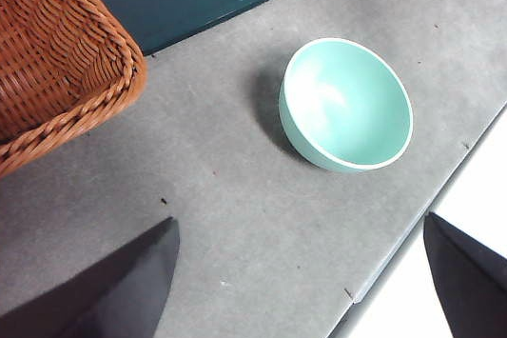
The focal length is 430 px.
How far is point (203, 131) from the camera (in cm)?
35.0
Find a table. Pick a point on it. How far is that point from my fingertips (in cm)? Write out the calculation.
Where the fingertips would meet: at (306, 227), depth ≈ 12.3 cm
Table: at (230, 199), depth ≈ 33.7 cm
Ahead = object depth - fingertip depth = 33.7 - 12.3 = 21.4 cm
Right of the fingertips ≈ -5.7 cm
Down from the fingertips ≈ 3.0 cm
Distance = √(ahead² + right² + down²) = √(21.4² + (-5.7)² + 3.0²) = 22.3 cm
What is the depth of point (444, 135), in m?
0.466
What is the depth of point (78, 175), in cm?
29.8
